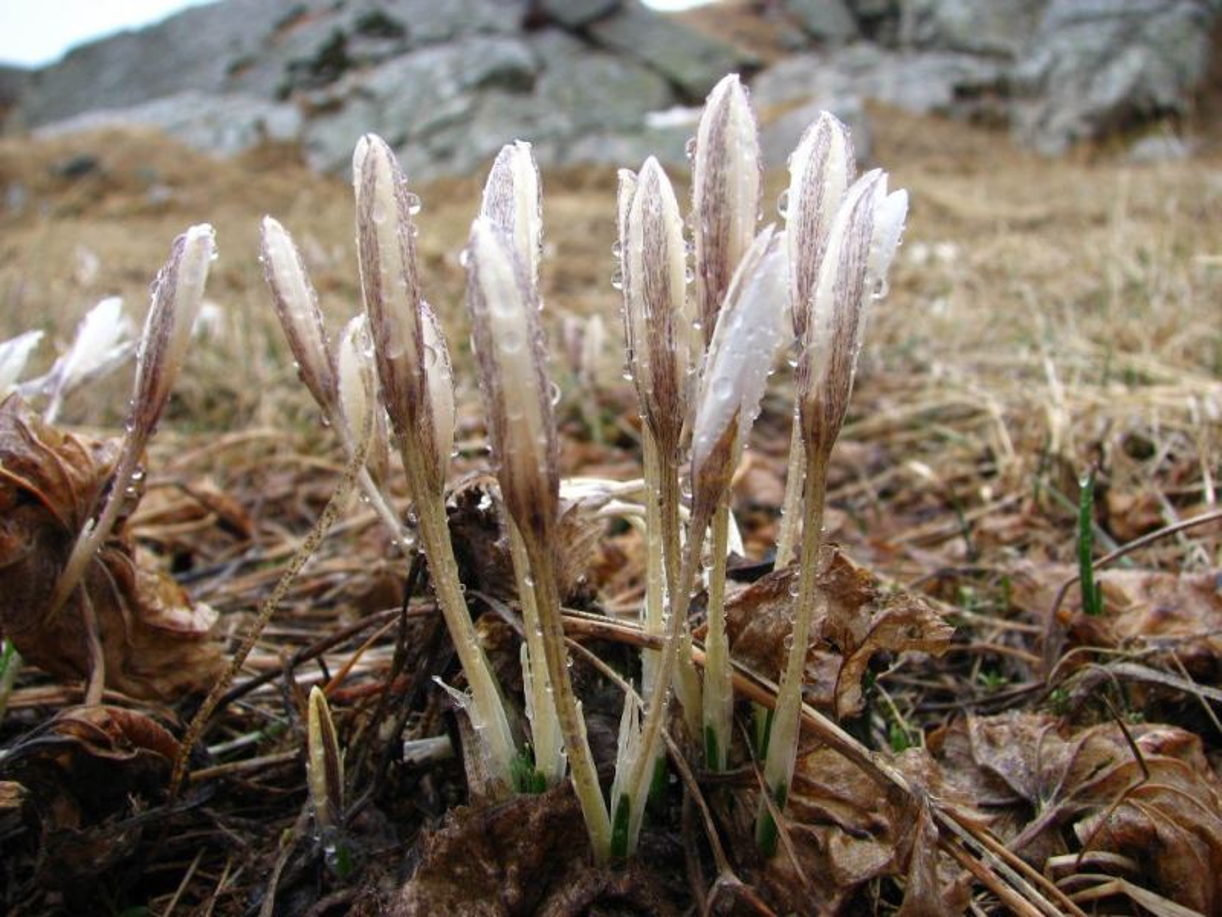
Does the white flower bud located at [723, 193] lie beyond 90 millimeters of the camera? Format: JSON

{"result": true}

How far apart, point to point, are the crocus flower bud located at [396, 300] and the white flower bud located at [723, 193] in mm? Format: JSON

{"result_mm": 38}

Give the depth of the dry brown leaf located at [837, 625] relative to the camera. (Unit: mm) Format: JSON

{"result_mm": 180}

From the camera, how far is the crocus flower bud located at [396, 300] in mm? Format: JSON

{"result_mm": 153}

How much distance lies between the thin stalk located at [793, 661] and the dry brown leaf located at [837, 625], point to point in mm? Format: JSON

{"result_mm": 22}

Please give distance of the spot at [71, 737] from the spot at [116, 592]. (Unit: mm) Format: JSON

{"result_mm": 27}

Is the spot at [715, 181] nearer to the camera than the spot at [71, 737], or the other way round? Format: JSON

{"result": "spot at [715, 181]"}

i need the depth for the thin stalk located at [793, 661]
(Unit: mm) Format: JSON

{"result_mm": 159}

